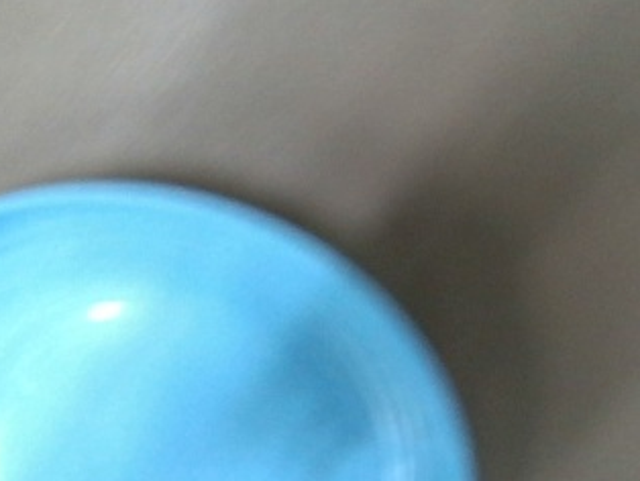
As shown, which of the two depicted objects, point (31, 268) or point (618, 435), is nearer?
point (31, 268)

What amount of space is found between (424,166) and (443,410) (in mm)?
67

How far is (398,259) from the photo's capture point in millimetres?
229

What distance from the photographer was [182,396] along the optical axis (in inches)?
8.96

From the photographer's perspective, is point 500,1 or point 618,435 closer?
point 500,1

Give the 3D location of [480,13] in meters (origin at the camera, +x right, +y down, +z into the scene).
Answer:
(0.042, -0.059, 0.216)

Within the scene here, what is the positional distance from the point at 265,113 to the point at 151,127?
1.24 inches

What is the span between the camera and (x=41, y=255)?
0.695 ft

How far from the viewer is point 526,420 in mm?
240

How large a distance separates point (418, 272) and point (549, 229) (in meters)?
0.038

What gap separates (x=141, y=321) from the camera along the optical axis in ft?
0.727

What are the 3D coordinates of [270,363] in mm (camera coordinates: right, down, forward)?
(-14, 36, 224)

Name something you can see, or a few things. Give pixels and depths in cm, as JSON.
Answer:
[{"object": "blue plate", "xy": [41, 426], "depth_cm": 22.9}]

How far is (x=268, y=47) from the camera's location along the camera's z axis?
21.6 centimetres

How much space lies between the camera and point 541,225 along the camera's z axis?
227 millimetres

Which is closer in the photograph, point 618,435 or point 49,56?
point 49,56

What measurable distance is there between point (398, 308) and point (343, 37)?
0.251 feet

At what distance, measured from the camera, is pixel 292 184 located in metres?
0.224
